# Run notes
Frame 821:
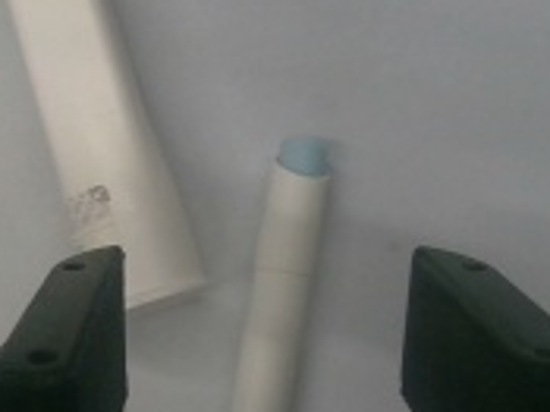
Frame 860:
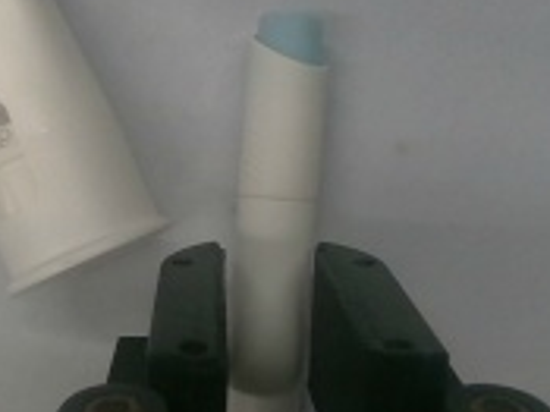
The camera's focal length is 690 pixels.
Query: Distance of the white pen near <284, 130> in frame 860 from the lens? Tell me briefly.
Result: Depth: 3.9 inches.
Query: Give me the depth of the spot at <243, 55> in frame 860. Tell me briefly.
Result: Depth: 4.6 inches.
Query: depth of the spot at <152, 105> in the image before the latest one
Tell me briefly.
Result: Somewhere near 6.2 inches.
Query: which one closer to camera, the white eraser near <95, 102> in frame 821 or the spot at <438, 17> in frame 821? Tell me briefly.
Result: the white eraser near <95, 102> in frame 821
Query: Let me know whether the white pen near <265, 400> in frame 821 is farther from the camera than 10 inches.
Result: Nope.
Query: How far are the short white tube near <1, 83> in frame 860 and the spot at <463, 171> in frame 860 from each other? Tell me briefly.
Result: Best guess: 2.9 inches.
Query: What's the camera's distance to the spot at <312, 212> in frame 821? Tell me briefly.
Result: The spot at <312, 212> in frame 821 sits about 5.7 inches away.
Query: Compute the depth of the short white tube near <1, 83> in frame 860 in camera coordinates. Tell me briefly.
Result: Approximately 3.5 inches.
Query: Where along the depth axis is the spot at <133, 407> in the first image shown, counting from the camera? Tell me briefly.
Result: I'd estimate 5.9 inches.
